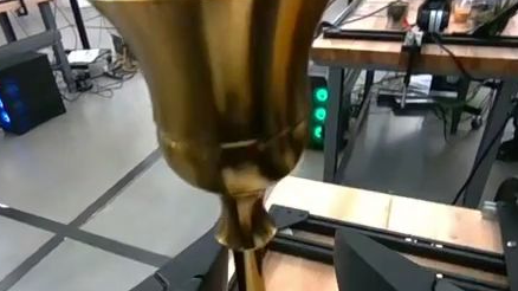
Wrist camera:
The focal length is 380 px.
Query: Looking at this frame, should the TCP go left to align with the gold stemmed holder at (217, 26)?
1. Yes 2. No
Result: 1. Yes
